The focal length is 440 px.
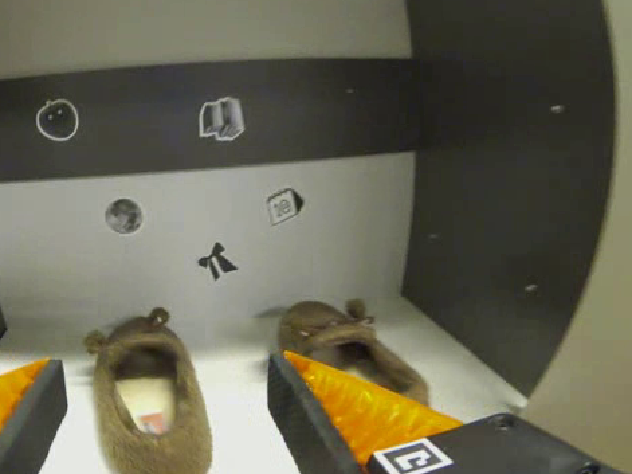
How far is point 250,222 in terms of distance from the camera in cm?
45.9

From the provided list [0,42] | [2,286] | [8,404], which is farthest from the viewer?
[2,286]

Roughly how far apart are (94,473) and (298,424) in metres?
0.24

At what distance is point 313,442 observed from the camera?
4.41 inches

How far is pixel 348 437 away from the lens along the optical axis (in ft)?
0.35

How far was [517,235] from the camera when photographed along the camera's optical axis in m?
0.35

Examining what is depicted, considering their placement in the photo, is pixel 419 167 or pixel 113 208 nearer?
pixel 113 208

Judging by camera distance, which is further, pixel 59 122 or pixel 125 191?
pixel 125 191

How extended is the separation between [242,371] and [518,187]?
0.32 metres

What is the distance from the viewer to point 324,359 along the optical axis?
34.6 centimetres

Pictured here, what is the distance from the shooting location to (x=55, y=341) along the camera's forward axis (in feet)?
1.34

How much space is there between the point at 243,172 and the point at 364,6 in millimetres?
253

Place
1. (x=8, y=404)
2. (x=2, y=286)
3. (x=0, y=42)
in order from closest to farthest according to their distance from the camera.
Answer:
1. (x=8, y=404)
2. (x=0, y=42)
3. (x=2, y=286)

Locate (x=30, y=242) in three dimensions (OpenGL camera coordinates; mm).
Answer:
(-295, -17, -379)

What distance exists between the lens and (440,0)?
36.8 centimetres

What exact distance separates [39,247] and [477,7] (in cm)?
51.9

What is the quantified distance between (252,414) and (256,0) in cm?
44.6

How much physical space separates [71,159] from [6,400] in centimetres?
33.9

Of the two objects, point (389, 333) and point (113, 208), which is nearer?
point (113, 208)

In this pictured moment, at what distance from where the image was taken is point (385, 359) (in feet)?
1.10

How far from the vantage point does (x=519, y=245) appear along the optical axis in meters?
0.35

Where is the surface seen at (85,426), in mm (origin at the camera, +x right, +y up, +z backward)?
(-173, -195, -297)

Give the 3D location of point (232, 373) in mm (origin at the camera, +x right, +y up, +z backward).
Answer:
(-72, -156, -406)
